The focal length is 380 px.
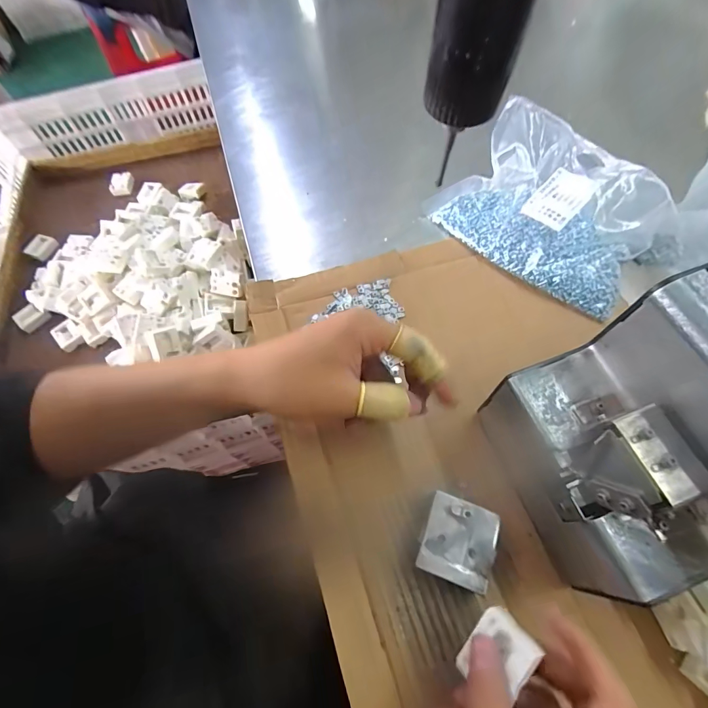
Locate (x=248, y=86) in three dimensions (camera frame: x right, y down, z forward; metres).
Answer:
(-0.146, -0.369, 0.521)

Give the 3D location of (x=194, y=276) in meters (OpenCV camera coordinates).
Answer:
(-0.198, -0.096, 0.468)

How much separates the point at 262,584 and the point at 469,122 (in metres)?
0.380

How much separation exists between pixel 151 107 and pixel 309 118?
0.584m

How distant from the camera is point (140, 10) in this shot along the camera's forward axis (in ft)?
4.426

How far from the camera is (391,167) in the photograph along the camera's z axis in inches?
17.29

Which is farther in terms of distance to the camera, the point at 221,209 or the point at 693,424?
the point at 221,209

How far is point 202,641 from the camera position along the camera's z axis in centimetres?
30.7

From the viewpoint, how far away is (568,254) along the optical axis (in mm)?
336

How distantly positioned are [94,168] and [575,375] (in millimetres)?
764

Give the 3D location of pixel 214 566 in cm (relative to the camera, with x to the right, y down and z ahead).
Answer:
(-12.7, 19.3, 34.3)

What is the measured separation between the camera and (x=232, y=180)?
1.455 feet

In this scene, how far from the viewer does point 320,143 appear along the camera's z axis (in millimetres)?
450

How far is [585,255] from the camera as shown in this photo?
0.329 metres

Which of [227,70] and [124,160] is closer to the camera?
[227,70]

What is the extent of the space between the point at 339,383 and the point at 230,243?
353 millimetres

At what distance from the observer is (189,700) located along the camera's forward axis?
28.2 centimetres

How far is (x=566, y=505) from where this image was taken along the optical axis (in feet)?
0.688

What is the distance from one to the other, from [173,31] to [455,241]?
5.422 feet

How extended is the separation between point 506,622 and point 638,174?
1.132 ft

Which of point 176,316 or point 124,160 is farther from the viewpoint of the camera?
point 124,160

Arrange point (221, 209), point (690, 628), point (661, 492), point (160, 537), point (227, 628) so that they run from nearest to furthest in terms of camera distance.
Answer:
point (661, 492) → point (690, 628) → point (227, 628) → point (160, 537) → point (221, 209)

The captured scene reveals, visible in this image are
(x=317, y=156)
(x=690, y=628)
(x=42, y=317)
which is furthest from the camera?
(x=42, y=317)
